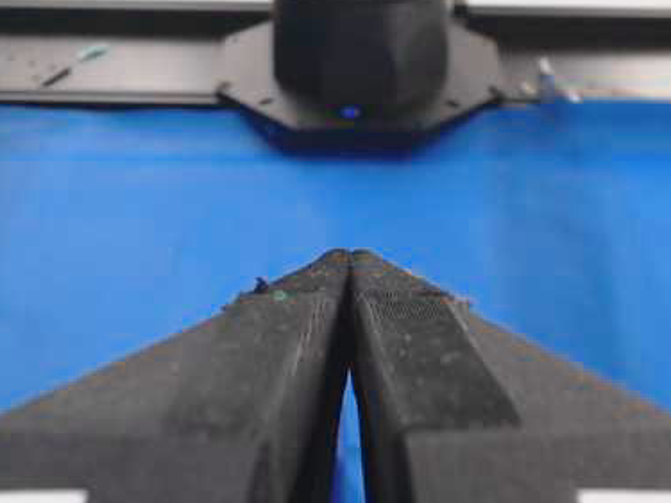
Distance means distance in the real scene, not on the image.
<question>How far off is pixel (194, 194) from pixel (403, 70)?</question>
<answer>The real-world distance between pixel (403, 70) and pixel (194, 194) is approximately 167 mm.</answer>
<question>Does pixel (56, 79) lie beyond 2000 mm of the camera? Return a boolean.</question>
<answer>false</answer>
<question>What's the range from the camera to pixel (516, 151)?</question>
<answer>Relative to the camera, pixel (516, 151) sits at a depth of 763 mm.</answer>
<question>How much greater is the camera distance to pixel (235, 126) than to pixel (84, 296)?</question>
<answer>Along the optical axis, pixel (235, 126) is offset behind pixel (84, 296) by 149 mm.</answer>
<question>What is the distance between the camera and pixel (194, 194)?</question>
<answer>The picture puts pixel (194, 194) at a depth of 719 mm.</answer>
<question>Tell me the distance between the camera and pixel (305, 219).</question>
<answer>The range from the camera to pixel (305, 219) is 697 mm.</answer>
<question>Guess how far pixel (403, 70) is from the lens.</question>
<answer>Measured from the camera, pixel (403, 70) is 767 mm away.</answer>
<question>Distance between pixel (516, 151) and pixel (56, 79) please</question>
<answer>In the real scene, pixel (516, 151) and pixel (56, 79) are separated by 352 mm, point to point.</answer>
